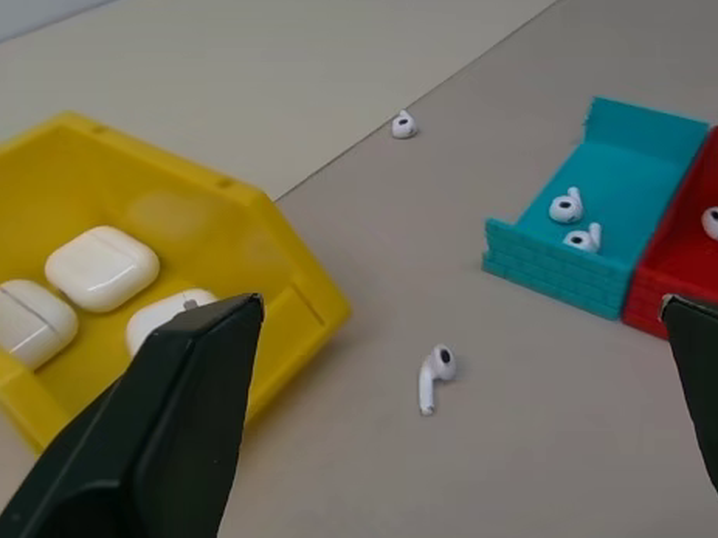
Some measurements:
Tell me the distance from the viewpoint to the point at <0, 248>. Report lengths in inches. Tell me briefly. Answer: It's about 12.8 inches away.
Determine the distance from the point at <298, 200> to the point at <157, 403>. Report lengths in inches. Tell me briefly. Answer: Just about 12.6 inches.
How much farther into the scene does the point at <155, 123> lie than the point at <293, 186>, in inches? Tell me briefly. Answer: It's 3.4 inches farther away.
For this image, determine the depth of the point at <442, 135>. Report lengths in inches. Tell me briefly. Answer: Estimated at 17.1 inches.
